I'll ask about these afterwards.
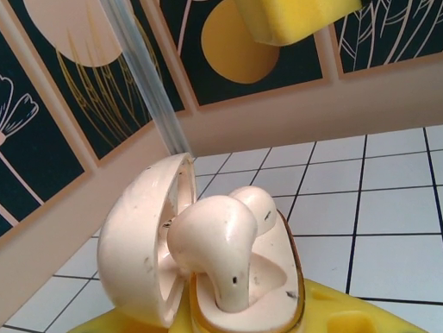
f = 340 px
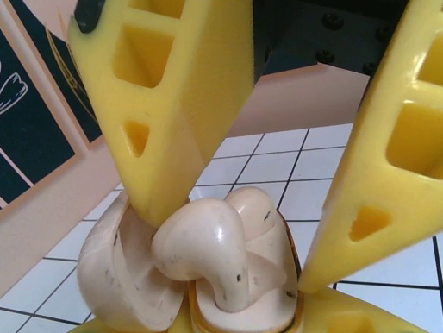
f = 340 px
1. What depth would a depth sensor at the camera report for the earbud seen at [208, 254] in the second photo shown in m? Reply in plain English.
I'd estimate 0.06 metres.
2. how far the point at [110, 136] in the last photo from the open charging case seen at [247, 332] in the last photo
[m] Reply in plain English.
I'd say 0.04 metres.
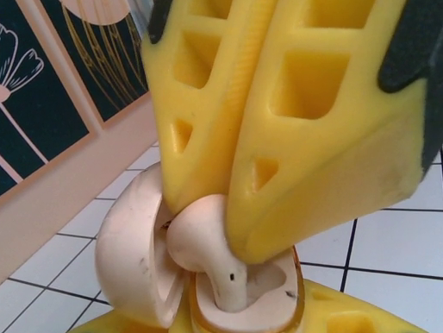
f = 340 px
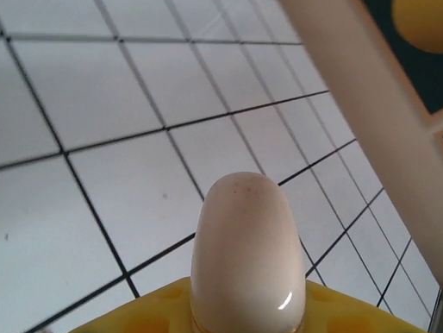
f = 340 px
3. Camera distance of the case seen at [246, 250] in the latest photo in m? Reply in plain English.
I'd say 0.06 metres.
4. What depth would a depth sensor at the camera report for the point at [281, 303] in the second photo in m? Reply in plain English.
Somewhere near 0.06 metres.
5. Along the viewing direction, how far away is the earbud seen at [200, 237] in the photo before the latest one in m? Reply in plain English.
The earbud seen at [200, 237] in the photo before the latest one sits about 0.06 metres away.
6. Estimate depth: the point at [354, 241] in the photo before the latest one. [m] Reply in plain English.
Maybe 0.39 metres.
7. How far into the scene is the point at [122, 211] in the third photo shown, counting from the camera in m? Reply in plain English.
Depth: 0.06 metres.
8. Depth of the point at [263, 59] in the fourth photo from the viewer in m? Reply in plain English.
Maybe 0.51 metres.
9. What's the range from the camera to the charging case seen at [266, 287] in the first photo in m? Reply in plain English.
It's about 0.07 metres away.
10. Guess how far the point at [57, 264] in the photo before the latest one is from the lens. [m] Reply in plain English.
It's about 0.53 metres away.
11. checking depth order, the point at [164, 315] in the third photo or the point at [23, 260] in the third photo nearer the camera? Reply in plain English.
The point at [164, 315] in the third photo is nearer.
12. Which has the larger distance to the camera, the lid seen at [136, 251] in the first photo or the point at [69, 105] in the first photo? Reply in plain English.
The point at [69, 105] in the first photo is further away.
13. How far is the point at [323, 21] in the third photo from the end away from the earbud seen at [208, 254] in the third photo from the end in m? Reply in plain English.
approx 0.08 metres
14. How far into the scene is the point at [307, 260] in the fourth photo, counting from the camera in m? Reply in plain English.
Around 0.38 metres.
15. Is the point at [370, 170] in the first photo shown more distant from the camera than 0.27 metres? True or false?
true
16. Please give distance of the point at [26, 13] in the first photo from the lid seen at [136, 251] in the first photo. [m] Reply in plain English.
roughly 0.71 metres
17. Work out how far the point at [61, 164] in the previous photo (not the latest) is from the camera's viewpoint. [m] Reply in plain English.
Roughly 0.63 metres from the viewpoint.
